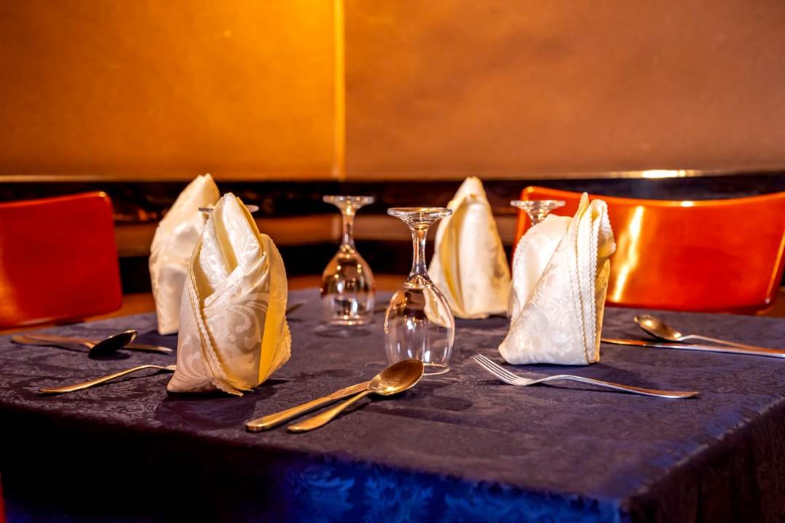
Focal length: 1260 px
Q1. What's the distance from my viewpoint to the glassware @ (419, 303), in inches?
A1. 43.7

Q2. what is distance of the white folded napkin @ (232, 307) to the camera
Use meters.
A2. 1.023

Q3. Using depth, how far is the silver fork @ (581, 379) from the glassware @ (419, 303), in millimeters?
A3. 164

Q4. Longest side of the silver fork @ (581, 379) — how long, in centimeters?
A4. 19.1

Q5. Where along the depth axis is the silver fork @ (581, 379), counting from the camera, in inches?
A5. 40.7

